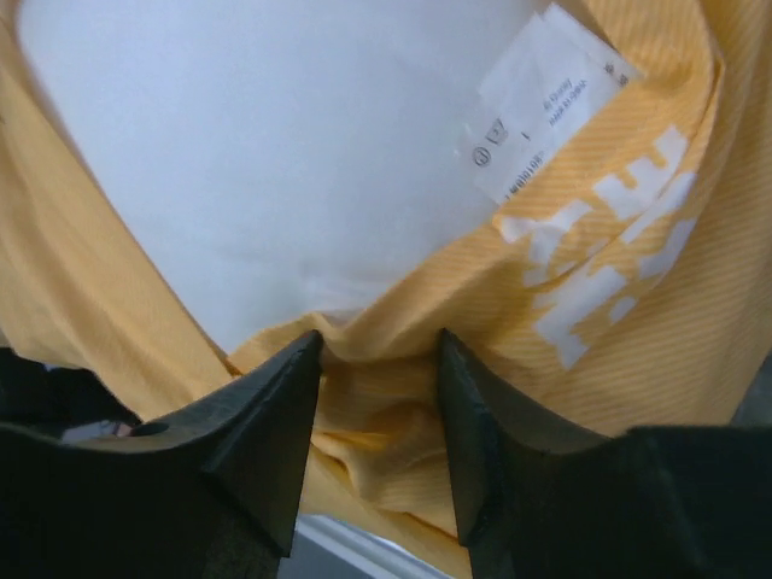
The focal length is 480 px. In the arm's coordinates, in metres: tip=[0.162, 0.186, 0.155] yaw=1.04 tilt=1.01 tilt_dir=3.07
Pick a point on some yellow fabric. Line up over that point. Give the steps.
Yellow fabric: pixel (376, 404)
Going straight down, the gripper lands at: (378, 345)
Gap right in the image: about -0.004 m
Gap up in the image: about -0.020 m
Image right, in the arm's axes = (cos(yaw), sin(yaw)) = (cos(1.04), sin(1.04)) = (0.506, 0.862)
Image up, in the arm's axes = (-sin(yaw), cos(yaw)) = (-0.862, 0.506)
Move = gap right * image right + gap up * image up = -0.004 * (0.506, 0.862) + (-0.020) * (-0.862, 0.506) = (0.015, -0.014) m
Target = tip + move = (0.162, 0.186) + (0.015, -0.014) = (0.177, 0.172) m
Length of the move = sqrt(0.015^2 + (-0.014)^2) = 0.021 m
Lined up before moving (within 0.02 m)? 0.021 >= 0.02, so no
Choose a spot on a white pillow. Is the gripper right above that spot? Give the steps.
White pillow: pixel (269, 141)
Going straight down, the gripper lands at: (378, 345)
Gap right in the image: about -0.033 m
Gap up in the image: about 0.065 m
Image right, in the arm's axes = (cos(yaw), sin(yaw)) = (cos(1.04), sin(1.04)) = (0.506, 0.862)
Image up, in the arm's axes = (-sin(yaw), cos(yaw)) = (-0.862, 0.506)
Move = gap right * image right + gap up * image up = -0.033 * (0.506, 0.862) + 0.065 * (-0.862, 0.506) = (-0.073, 0.004) m
Target = tip + move = (0.162, 0.186) + (-0.073, 0.004) = (0.089, 0.190) m
Length of the move = sqrt((-0.073)^2 + 0.004^2) = 0.073 m
Lined up (within 0.02 m)? 0.073 >= 0.02, so no
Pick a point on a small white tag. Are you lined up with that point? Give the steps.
Small white tag: pixel (585, 72)
Going straight down, the gripper lands at: (378, 345)
Gap right in the image: about 0.058 m
Gap up in the image: about 0.077 m
Image right, in the arm's axes = (cos(yaw), sin(yaw)) = (cos(1.04), sin(1.04)) = (0.506, 0.862)
Image up, in the arm's axes = (-sin(yaw), cos(yaw)) = (-0.862, 0.506)
Move = gap right * image right + gap up * image up = 0.058 * (0.506, 0.862) + 0.077 * (-0.862, 0.506) = (-0.037, 0.089) m
Target = tip + move = (0.162, 0.186) + (-0.037, 0.089) = (0.125, 0.275) m
Length of the move = sqrt((-0.037)^2 + 0.089^2) = 0.096 m
Lined up (within 0.02 m)? 0.096 >= 0.02, so no
